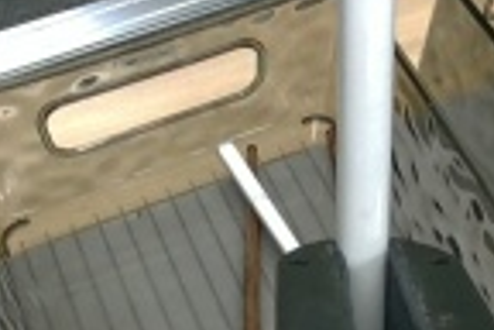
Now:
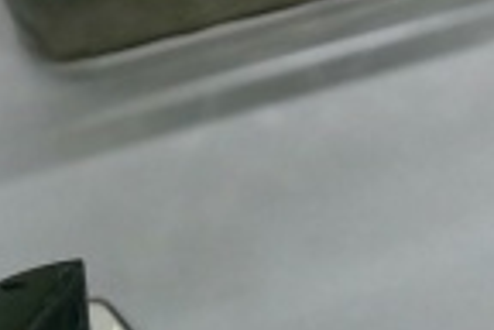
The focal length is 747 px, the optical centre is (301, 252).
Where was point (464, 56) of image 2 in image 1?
out of view
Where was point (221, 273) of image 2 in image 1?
out of view
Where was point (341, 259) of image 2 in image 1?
out of view
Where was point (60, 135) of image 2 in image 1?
out of view
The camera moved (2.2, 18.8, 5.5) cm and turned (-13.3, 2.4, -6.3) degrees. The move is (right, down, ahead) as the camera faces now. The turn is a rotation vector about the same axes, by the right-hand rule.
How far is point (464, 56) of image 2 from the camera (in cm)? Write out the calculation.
Match in image 1: out of view, so can't triangulate
Estimated depth ≈ 19.7 cm
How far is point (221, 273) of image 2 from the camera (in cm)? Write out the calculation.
Match in image 1: out of view, so can't triangulate
Estimated depth ≈ 17.5 cm
